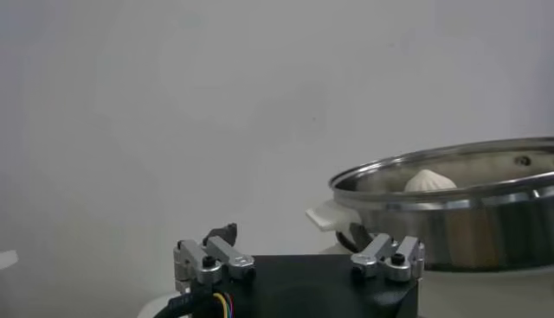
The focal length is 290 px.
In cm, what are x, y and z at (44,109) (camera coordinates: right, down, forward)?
(-48.5, -10.8, 58.0)

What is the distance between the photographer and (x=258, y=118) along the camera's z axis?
0.644m

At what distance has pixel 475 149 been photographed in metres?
0.452

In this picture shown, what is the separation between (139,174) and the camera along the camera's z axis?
619mm

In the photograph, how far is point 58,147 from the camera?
1.938ft

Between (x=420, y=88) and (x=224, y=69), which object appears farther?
(x=420, y=88)

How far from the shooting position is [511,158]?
1.364 feet

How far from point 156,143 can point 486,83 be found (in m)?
0.809

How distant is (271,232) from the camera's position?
0.672 m

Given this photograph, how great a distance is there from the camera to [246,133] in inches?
25.33

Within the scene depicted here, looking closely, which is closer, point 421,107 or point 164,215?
point 164,215

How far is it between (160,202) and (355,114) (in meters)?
0.490

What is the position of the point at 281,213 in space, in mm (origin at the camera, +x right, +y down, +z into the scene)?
(5, 121, 671)

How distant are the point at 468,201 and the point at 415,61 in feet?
1.810

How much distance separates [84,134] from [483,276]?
2.307 feet

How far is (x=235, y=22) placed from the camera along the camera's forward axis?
619 mm

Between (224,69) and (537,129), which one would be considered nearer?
(224,69)

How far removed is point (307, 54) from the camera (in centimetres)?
64.6

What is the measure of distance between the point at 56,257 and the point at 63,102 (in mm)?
335

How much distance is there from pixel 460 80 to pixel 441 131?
13.3 centimetres

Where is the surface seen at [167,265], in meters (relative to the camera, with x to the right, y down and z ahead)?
(-0.257, 0.238, 0.647)
